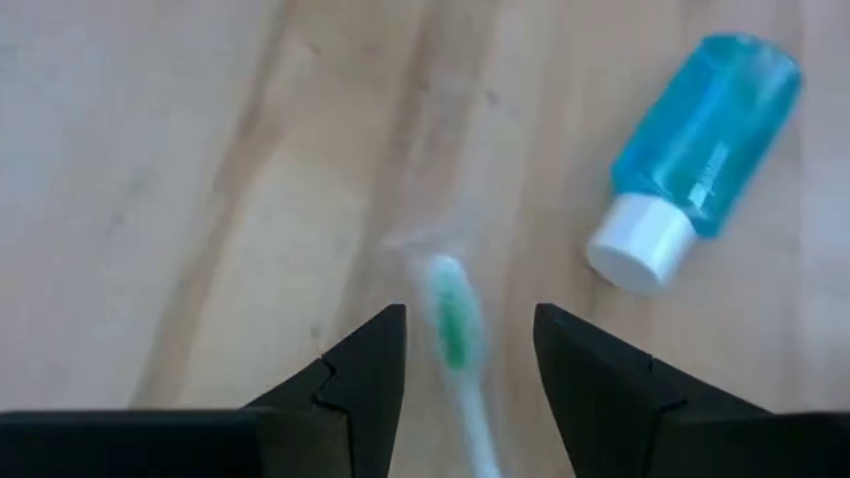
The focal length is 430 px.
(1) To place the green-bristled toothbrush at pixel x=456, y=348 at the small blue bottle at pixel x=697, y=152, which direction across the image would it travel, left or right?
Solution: right
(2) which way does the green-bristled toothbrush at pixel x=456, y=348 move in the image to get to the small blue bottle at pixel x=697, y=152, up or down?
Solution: up
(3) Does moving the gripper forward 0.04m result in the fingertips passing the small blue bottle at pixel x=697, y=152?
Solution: Yes.
